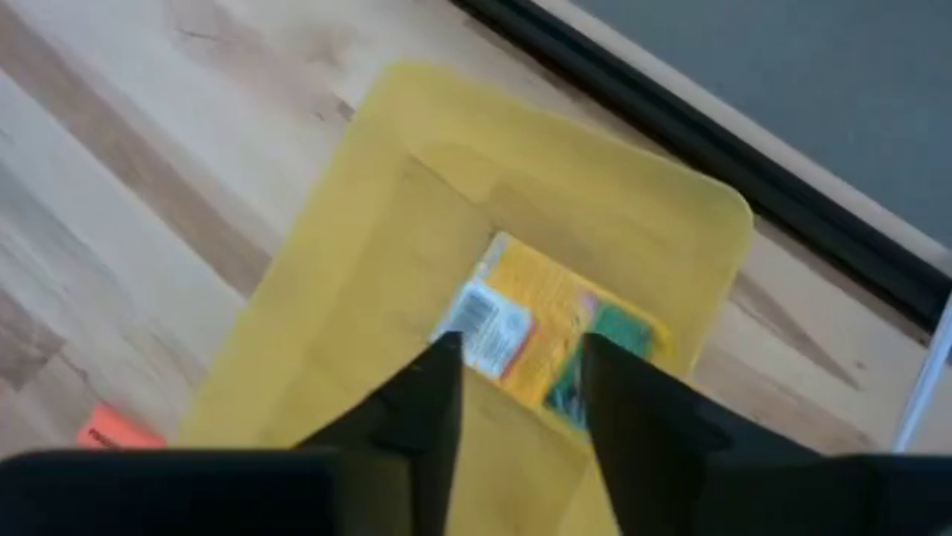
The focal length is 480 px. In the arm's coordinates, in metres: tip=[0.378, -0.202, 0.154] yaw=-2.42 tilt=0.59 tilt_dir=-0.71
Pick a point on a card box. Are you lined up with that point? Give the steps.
Card box: at (539, 346)
Spot straight below the gripper: (523, 368)
Gap right in the image ~ 0.008 m
Gap up in the image ~ 0.012 m
Image right, in the arm's axes = (cos(yaw), sin(yaw)) = (cos(-2.42), sin(-2.42)) = (-0.751, -0.661)
Image up, in the arm's axes = (-sin(yaw), cos(yaw)) = (0.661, -0.751)
Move = gap right * image right + gap up * image up = 0.008 * (-0.751, -0.661) + 0.012 * (0.661, -0.751) = (0.002, -0.014) m
Target = tip + move = (0.378, -0.202) + (0.002, -0.014) = (0.380, -0.216) m
Distance to move = sqrt(0.002**2 + (-0.014)**2) = 0.014 m
Lined up (within 0.02 m)? 0.014 < 0.02, so yes
